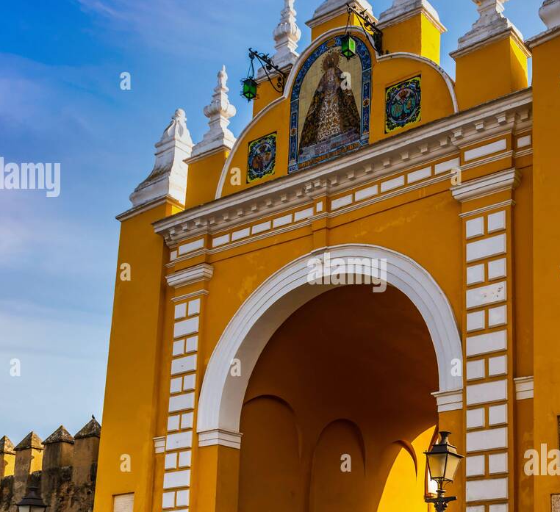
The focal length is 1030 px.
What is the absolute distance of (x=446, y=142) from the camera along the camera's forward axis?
1163cm

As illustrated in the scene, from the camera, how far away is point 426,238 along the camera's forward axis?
38.1 ft

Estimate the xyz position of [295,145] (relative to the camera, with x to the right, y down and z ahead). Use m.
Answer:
(0.20, -1.46, 13.68)

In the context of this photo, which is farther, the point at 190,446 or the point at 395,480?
the point at 395,480

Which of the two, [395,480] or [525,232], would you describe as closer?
[525,232]

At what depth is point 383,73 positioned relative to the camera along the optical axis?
12.9 m

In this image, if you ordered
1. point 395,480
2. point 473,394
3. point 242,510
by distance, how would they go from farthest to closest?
1. point 395,480
2. point 242,510
3. point 473,394

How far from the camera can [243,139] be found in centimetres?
1447

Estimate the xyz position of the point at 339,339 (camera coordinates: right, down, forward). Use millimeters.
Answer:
(837, 1162, 14374)

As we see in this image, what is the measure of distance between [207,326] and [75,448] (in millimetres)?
4865

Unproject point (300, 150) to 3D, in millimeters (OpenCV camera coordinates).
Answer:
(268, -1373, 13588)

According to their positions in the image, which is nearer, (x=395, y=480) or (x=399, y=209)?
(x=399, y=209)

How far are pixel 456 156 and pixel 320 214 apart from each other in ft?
6.70

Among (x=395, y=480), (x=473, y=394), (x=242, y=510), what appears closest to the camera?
(x=473, y=394)

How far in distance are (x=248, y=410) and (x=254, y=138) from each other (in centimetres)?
373

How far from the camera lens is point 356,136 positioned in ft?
42.3

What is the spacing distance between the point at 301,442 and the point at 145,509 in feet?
7.70

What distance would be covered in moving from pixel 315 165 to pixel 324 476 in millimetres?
4665

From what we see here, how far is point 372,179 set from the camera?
40.7ft

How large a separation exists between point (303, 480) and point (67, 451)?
17.5 ft

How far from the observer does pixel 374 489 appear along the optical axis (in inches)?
631

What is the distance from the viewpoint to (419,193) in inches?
466

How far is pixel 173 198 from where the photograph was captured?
1509 cm
